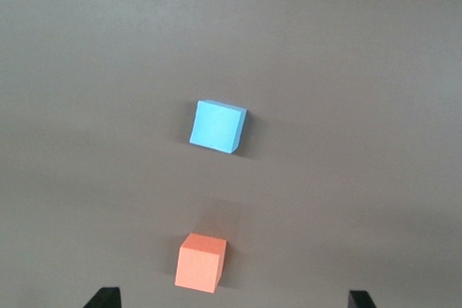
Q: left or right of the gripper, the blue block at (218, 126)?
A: Left
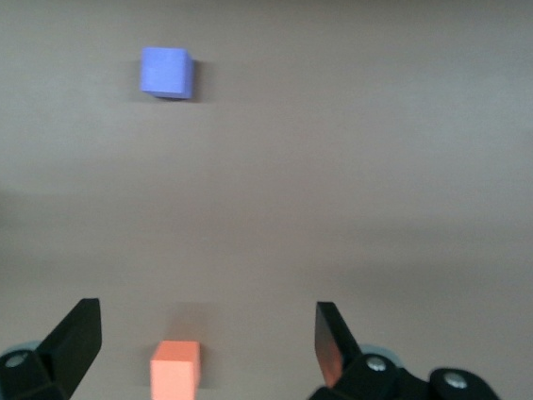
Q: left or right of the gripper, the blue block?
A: Left
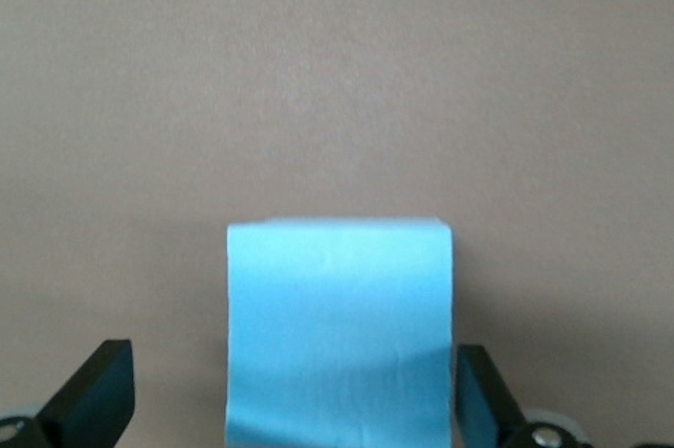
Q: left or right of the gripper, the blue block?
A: Right
